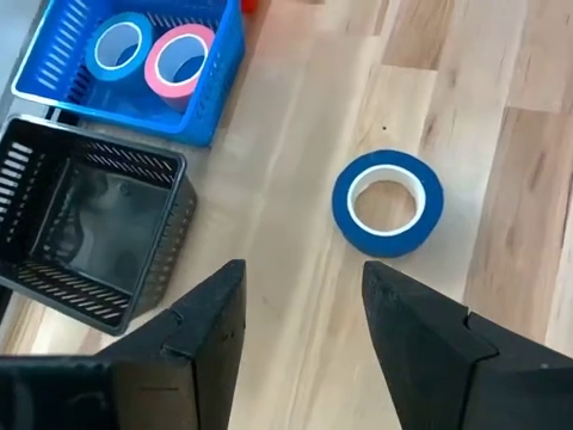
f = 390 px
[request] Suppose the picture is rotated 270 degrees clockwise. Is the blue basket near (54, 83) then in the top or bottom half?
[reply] Bottom
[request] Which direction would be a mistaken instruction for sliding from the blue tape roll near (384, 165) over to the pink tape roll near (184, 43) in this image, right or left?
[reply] Right
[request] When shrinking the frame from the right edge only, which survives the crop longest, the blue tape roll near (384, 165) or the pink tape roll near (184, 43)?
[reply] The pink tape roll
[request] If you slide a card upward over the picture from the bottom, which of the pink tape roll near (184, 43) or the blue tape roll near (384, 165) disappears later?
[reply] The pink tape roll
